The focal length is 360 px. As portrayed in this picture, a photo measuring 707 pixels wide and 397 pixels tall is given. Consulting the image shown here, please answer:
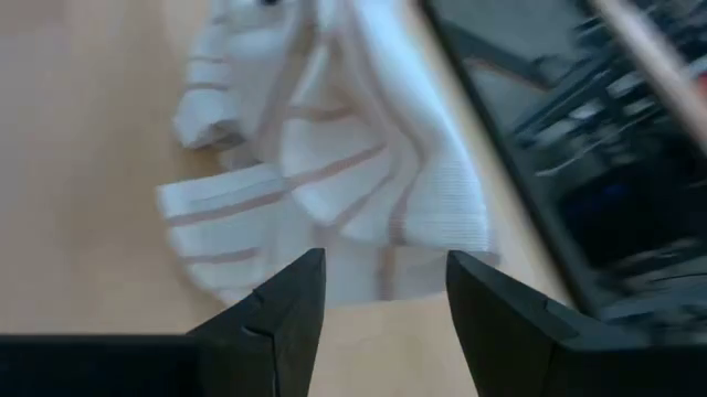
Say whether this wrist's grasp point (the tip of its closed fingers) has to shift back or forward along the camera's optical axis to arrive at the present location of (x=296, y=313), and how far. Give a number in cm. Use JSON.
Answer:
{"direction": "back", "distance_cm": 3.9}

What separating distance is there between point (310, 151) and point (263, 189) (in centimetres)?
12.5

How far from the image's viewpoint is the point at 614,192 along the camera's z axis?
6.442 feet

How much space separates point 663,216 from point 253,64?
2.264 metres

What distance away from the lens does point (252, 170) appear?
0.887ft

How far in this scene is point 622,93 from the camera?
2171 millimetres

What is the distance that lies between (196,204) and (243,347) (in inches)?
8.33

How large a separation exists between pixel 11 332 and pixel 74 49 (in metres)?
0.188

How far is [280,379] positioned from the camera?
0.062 meters

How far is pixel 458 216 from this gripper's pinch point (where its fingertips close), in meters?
0.030

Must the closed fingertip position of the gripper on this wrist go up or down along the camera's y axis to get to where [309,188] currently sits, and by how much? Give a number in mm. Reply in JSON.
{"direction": "up", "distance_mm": 23}

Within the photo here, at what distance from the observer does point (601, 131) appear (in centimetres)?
225.8

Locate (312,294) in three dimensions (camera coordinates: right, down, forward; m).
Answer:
(-0.010, 0.022, 0.082)

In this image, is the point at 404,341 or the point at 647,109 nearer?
the point at 404,341

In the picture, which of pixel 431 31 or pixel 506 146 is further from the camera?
pixel 431 31

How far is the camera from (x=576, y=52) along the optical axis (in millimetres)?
3710

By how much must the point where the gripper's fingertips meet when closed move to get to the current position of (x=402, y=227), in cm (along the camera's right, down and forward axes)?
(0.6, -0.9, 1.7)

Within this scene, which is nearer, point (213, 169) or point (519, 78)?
point (213, 169)

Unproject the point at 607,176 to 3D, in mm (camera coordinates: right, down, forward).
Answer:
(1441, -129, 2025)

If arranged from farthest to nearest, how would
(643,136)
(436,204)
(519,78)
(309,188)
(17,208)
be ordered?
1. (519,78)
2. (643,136)
3. (17,208)
4. (309,188)
5. (436,204)

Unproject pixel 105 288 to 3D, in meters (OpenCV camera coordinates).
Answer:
(-0.135, 0.048, 0.190)

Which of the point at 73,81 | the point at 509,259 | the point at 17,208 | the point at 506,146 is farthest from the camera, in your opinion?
the point at 506,146

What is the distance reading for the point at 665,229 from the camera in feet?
5.791

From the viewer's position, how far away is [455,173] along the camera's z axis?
4.80 inches

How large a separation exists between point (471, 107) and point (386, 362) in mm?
372

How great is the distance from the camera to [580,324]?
6.3cm

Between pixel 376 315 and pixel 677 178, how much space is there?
7.090 feet
